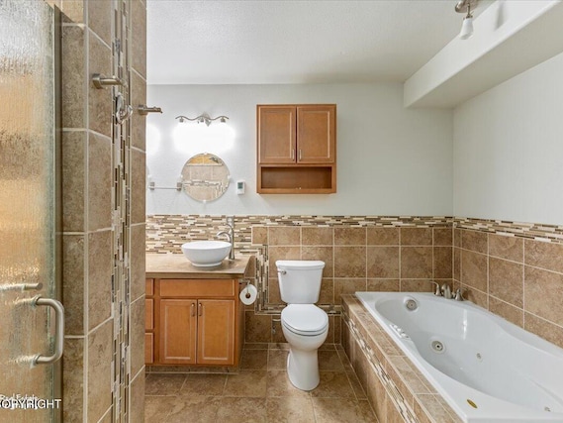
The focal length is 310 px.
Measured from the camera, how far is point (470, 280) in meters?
2.71

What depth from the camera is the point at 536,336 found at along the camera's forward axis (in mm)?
2030

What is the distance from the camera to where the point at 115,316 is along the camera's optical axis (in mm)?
1001

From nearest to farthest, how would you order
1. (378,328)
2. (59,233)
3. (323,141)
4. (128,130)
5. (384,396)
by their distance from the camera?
(59,233) → (128,130) → (384,396) → (378,328) → (323,141)

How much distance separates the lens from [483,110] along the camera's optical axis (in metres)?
2.57

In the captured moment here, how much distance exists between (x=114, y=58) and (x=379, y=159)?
2485mm

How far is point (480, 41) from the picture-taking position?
1917 mm

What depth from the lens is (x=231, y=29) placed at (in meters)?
2.05

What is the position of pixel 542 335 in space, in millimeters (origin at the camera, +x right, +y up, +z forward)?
(1626, -772, 2000)

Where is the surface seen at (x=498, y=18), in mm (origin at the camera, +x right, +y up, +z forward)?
(1191, 1064, 1757)

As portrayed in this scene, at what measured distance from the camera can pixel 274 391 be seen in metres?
2.21

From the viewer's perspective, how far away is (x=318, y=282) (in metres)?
2.77

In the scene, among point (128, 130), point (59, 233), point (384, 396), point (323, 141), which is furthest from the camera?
point (323, 141)

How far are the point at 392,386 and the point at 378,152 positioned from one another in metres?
2.01

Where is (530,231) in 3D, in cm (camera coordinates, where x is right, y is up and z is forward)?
(163, -13, 210)

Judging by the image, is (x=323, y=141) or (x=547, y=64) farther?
(x=323, y=141)

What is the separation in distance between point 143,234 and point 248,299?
4.83 ft

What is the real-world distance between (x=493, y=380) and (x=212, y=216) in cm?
246

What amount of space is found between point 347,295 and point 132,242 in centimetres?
225

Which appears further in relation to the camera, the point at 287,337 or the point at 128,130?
the point at 287,337

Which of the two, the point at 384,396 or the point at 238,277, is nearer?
the point at 384,396

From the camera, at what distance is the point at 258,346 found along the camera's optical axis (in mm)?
2884

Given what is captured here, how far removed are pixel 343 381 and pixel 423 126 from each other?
2351 millimetres
